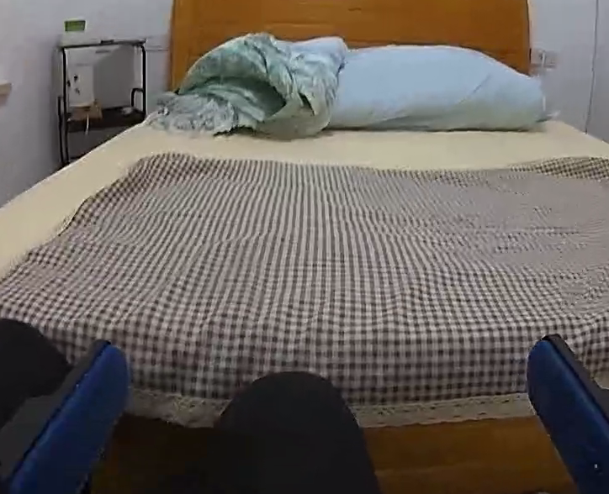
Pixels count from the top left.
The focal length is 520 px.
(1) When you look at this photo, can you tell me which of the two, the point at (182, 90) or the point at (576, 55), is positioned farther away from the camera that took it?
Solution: The point at (576, 55) is further.
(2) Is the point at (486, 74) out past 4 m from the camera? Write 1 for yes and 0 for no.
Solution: 0
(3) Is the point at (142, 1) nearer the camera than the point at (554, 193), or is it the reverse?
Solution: The point at (554, 193) sits closer.
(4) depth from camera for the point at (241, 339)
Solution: 0.55 m, roughly.
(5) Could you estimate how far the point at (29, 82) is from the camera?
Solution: The camera is 1.87 m from the point at (29, 82).
